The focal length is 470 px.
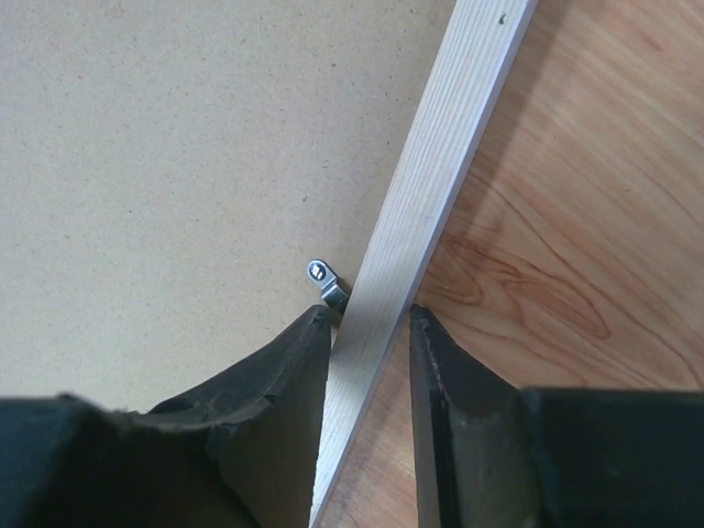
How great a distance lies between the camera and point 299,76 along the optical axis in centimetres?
13.5

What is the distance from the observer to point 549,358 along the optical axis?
14.1 cm

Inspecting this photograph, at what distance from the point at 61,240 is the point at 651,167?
0.208 meters

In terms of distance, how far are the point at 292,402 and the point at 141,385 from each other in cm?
14.3

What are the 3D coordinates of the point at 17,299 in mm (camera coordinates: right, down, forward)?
(-149, 16, 220)

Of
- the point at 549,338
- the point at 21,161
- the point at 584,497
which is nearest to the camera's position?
the point at 584,497

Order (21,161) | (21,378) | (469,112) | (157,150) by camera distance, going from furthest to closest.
(21,378) > (21,161) > (157,150) > (469,112)

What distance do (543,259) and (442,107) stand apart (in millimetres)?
52

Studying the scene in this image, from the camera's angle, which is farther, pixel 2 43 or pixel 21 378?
pixel 21 378

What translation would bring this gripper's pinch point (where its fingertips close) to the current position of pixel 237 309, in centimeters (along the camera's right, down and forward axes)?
(-4.5, -0.1, 2.1)

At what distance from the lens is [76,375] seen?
222 millimetres

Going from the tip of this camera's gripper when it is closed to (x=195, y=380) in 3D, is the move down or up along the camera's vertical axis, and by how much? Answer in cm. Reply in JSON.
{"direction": "down", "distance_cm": 2.9}

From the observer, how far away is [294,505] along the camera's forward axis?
0.299 feet

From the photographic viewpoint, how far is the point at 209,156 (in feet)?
0.501

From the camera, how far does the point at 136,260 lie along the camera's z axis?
180 mm

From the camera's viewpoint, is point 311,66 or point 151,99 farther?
point 151,99

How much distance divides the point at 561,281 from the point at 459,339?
37 millimetres

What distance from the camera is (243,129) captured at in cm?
14.6

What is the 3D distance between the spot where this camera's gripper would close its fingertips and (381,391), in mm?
34

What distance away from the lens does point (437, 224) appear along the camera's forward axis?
0.130m

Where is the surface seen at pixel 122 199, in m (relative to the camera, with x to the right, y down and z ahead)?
(-0.081, -0.023, 0.172)

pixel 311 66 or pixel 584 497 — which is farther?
pixel 311 66

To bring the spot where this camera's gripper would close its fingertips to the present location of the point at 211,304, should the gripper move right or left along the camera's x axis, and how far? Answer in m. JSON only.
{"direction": "left", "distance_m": 0.054}

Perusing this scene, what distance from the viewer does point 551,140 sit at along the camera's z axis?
122 mm

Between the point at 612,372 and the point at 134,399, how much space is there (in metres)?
0.190

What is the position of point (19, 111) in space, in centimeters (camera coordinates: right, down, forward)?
(-12.2, -5.6, 18.0)

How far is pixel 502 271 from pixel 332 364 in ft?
0.205
